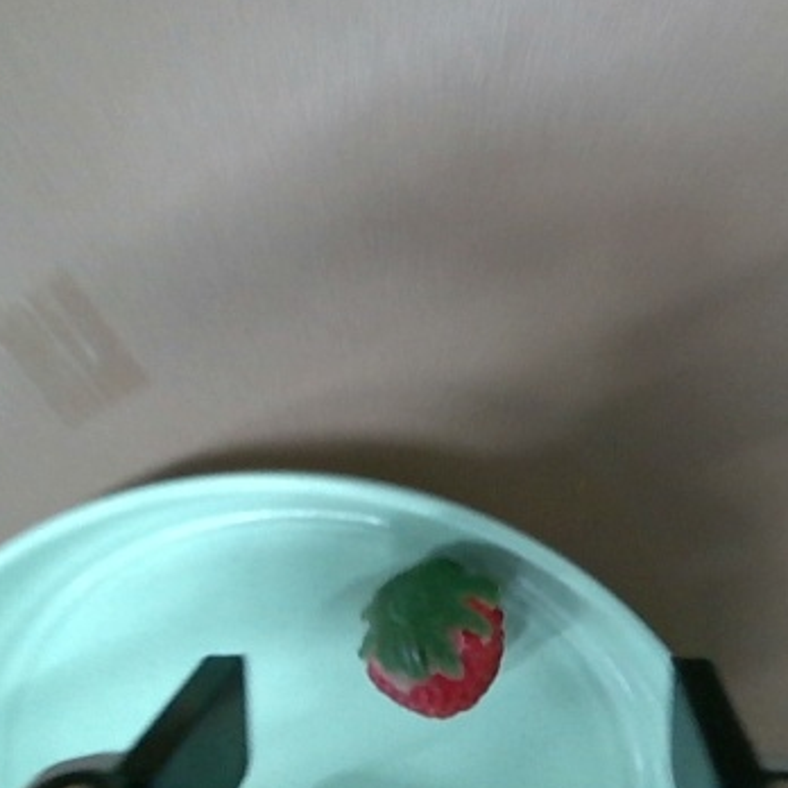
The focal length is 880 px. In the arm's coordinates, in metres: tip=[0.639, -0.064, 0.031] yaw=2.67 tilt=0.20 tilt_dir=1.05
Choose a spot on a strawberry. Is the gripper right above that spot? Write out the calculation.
Strawberry: at (433, 619)
Going straight down, the gripper lands at: (463, 647)
Error right in the image ≈ -0.006 m
Error up in the image ≈ 0.005 m
Image right, in the arm's axes = (cos(yaw), sin(yaw)) = (cos(2.67), sin(2.67)) = (-0.891, 0.454)
Image up, in the arm's axes = (-sin(yaw), cos(yaw)) = (-0.454, -0.891)
Move = error right · image right + error up · image up = -0.006 · (-0.891, 0.454) + 0.005 · (-0.454, -0.891) = (0.003, -0.007) m
Target = tip + move = (0.639, -0.064) + (0.003, -0.007) = (0.642, -0.071) m
Length of the move = √(0.003² + (-0.007)²) = 0.008 m
Lined up (within 0.02 m)? 0.008 < 0.02, so yes
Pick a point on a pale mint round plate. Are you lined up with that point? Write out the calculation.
Pale mint round plate: at (41, 664)
Going straight down, the gripper lands at: (463, 647)
Error right in the image ≈ -0.098 m
Error up in the image ≈ -0.015 m
Image right, in the arm's axes = (cos(yaw), sin(yaw)) = (cos(2.67), sin(2.67)) = (-0.891, 0.454)
Image up, in the arm's axes = (-sin(yaw), cos(yaw)) = (-0.454, -0.891)
Move = error right · image right + error up · image up = -0.098 · (-0.891, 0.454) + (-0.015) · (-0.454, -0.891) = (0.094, -0.031) m
Target = tip + move = (0.639, -0.064) + (0.094, -0.031) = (0.733, -0.095) m
Length of the move = √(0.094² + (-0.031)²) = 0.099 m
Lined up (within 0.02 m)? 0.099 ≥ 0.02, so no
